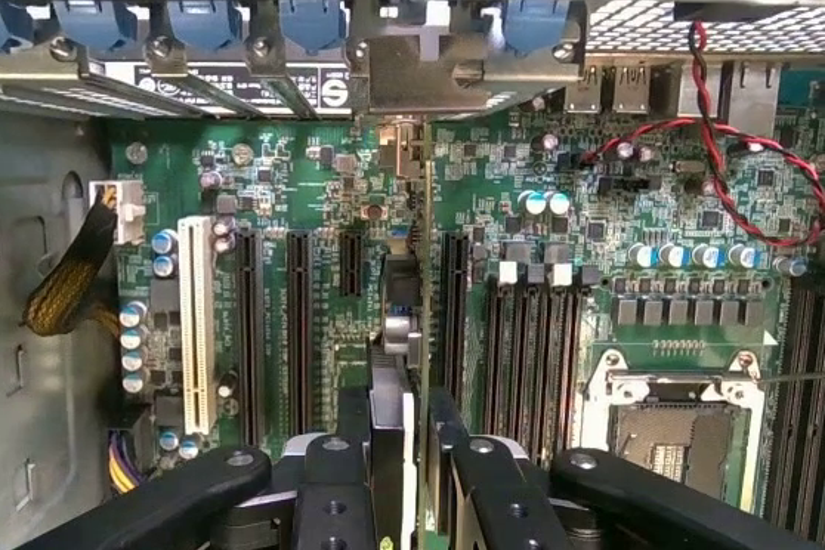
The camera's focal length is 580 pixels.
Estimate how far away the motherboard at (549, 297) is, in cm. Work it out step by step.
Actual span ~ 27.6 cm
Edges: (117, 267), (789, 314)
Apparent span = sqrt((789 - 117)**2 + (314 - 267)**2) = 674 px
Depth = focal length * actual span / apparent span = 580 * 27.6 / 674 = 23.8 cm
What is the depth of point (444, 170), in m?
0.230
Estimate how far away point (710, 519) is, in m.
0.085
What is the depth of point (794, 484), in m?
0.247
